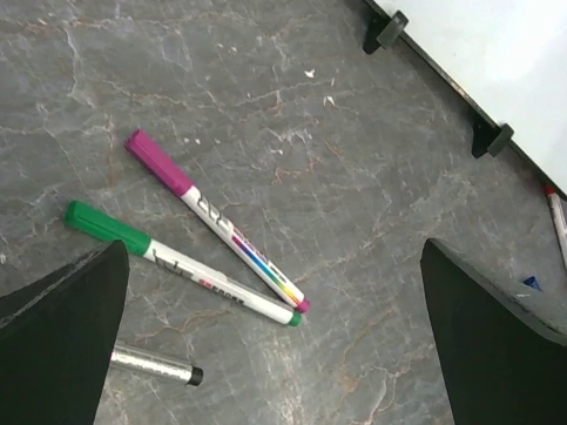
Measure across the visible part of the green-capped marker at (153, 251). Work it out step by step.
Real size ≈ 14.0 cm
Opposite edges: (67, 210), (299, 321)
Size in pixels = √((299 - 67)² + (321 - 210)²) = 257 px
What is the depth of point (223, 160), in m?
0.31
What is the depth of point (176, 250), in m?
0.27
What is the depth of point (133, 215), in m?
0.26
